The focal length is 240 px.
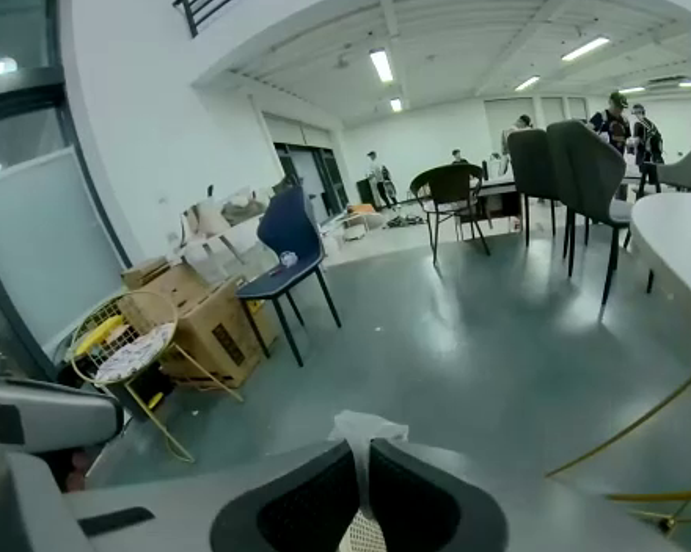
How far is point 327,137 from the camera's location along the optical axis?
5916 mm

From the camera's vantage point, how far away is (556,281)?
1.113 metres

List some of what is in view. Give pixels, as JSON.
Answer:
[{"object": "white paper scrap", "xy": [369, 424]}]

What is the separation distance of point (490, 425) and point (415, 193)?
1.663 metres

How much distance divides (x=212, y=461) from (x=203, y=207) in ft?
5.016

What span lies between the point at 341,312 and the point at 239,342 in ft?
2.249

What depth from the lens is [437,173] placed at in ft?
4.994

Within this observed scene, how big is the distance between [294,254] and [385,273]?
87.9cm

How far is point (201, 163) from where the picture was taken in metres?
2.228

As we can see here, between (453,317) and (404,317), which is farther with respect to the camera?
(404,317)

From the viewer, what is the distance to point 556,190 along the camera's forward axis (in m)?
1.130

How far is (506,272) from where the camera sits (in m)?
1.391

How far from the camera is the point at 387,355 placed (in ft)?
3.504

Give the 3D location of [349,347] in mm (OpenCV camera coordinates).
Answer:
(19, 379, 1227)

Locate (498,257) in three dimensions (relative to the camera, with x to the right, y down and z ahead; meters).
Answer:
(1.138, -0.170, 1.604)

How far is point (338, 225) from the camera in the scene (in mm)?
5156

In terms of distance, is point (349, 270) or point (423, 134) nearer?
point (349, 270)

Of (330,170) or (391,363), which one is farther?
(330,170)
